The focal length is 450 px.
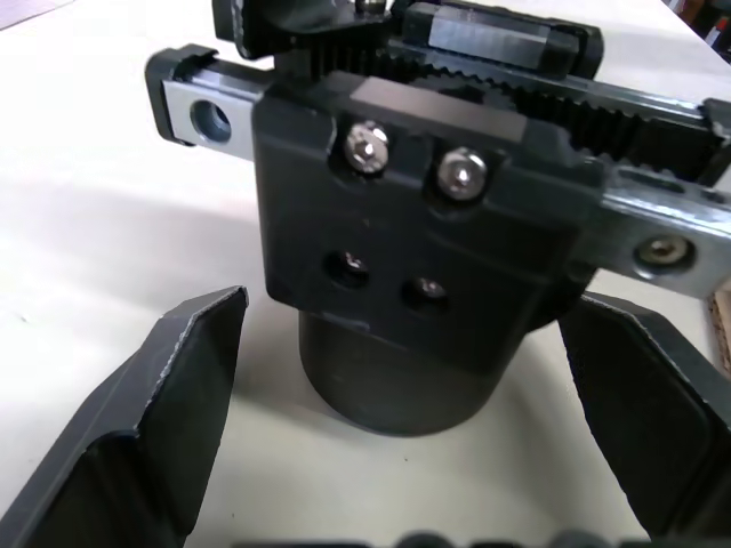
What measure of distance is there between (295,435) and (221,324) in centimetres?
2.8

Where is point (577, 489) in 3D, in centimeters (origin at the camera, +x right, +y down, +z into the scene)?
(4.1, 4.2, 8.5)

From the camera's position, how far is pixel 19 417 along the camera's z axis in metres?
0.086

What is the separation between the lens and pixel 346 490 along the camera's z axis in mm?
84

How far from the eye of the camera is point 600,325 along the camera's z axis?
8.0cm

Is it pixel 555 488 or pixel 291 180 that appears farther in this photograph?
pixel 555 488

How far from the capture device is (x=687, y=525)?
6.1cm

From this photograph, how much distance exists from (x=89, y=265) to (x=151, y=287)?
0.018m

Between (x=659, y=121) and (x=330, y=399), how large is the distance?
0.241 ft

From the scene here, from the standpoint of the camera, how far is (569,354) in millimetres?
93

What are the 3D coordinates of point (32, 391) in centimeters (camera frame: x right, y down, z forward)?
(-6.6, 2.4, 9.0)

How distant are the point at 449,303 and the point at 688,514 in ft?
0.145

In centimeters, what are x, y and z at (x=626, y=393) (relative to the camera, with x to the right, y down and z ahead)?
(4.3, 2.0, 7.3)

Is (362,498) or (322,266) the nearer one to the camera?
(322,266)

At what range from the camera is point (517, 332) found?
5.9 cm

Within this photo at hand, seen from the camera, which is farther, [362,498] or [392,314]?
[362,498]

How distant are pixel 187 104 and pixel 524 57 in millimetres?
49

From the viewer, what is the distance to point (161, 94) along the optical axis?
66 mm

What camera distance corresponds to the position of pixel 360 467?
0.087m

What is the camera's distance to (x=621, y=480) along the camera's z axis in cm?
7.3
